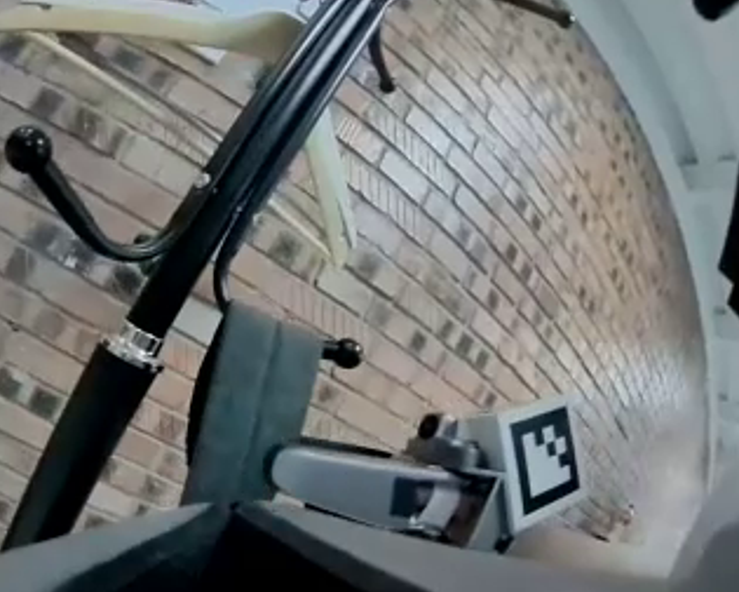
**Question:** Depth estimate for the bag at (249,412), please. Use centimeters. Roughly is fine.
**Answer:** 17

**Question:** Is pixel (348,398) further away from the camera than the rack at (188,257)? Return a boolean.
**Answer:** true

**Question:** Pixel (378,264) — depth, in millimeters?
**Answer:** 684

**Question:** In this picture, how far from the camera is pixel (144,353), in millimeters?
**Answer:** 203

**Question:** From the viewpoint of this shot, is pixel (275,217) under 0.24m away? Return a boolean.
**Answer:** false

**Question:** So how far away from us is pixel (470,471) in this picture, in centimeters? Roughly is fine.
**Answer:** 19

